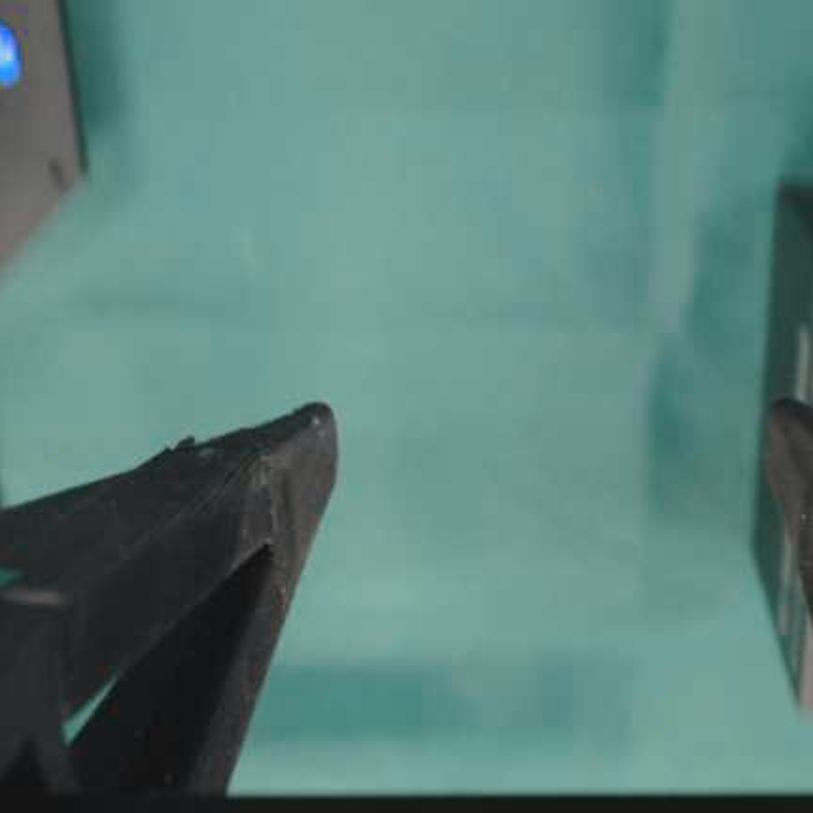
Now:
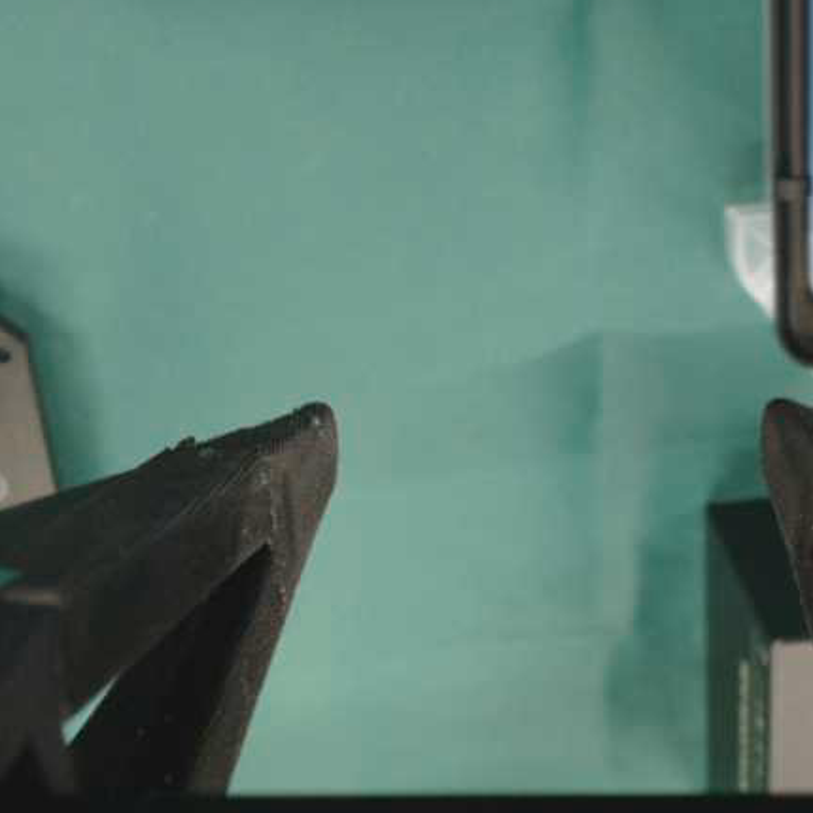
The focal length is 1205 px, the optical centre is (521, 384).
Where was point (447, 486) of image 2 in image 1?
[498, 136]
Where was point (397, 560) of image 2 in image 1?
[439, 219]
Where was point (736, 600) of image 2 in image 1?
[808, 267]
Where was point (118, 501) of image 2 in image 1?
on the gripper
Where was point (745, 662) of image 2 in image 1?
[812, 333]
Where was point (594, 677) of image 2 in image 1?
[642, 383]
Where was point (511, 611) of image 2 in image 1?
[557, 294]
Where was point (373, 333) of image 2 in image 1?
out of view
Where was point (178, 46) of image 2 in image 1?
out of view
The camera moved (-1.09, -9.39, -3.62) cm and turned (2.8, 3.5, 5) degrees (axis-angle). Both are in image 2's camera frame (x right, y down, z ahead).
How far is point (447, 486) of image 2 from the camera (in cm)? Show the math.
Same point in image 1: (498, 136)
Lens distortion: small
Corrected for the turn = (498, 136) rotated by (-2.8, -3.5, -5) degrees = (406, 202)
Parallax in y = 202 - 486 = -284 px
Pixels from centre = 202 - 384 = -182 px
Depth = (focal length * move down - pixels from centre * move ahead) / parallax = (1205 * (-9.39) - (-182) * (-3.62)) / (-284) = (-11314.95 - 658.84) / (-284) = -11973.79 / (-284) = 42.2 cm
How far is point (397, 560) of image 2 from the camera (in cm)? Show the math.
Same point in image 1: (439, 219)
Lens distortion: small
Corrected for the turn = (439, 219) rotated by (-2.8, -3.5, -5) degrees = (354, 289)
Parallax in y = 289 - 560 = -271 px
Pixels from centre = 289 - 384 = -95 px
Depth = (focal length * move down - pixels from centre * move ahead) / parallax = (1205 * (-9.39) - (-95) * (-3.62)) / (-271) = (-11314.95 - 343.9) / (-271) = -11658.85 / (-271) = 43.0 cm
